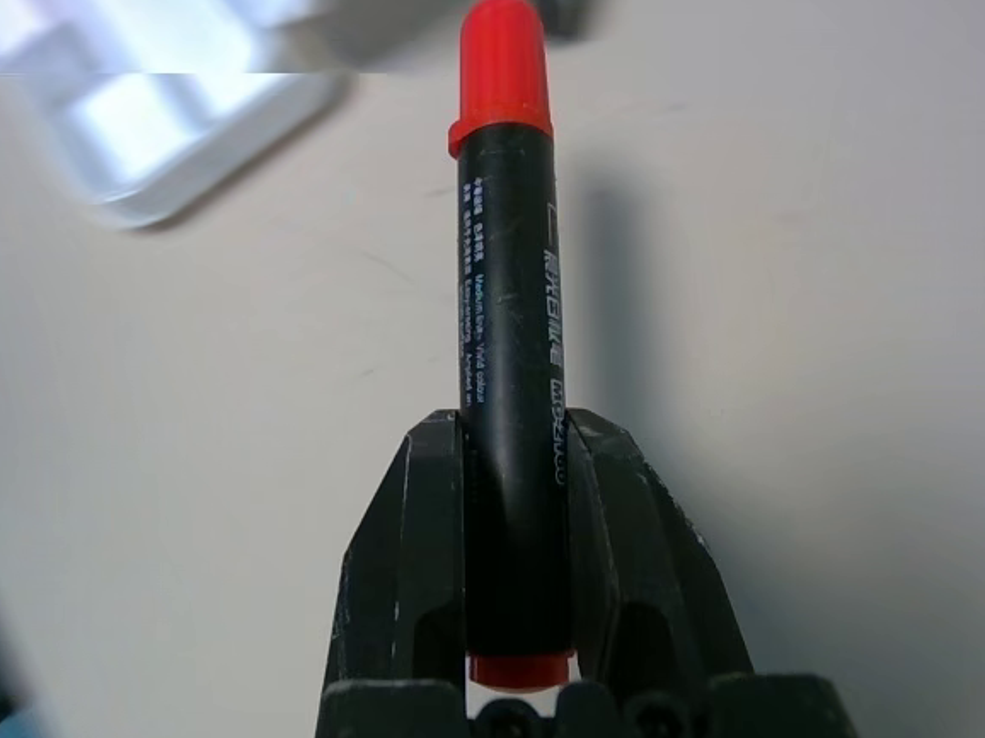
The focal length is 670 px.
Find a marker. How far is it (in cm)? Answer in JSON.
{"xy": [500, 138], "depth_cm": 11.5}
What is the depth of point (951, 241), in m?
0.166
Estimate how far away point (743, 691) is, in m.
0.061
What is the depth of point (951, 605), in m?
0.150
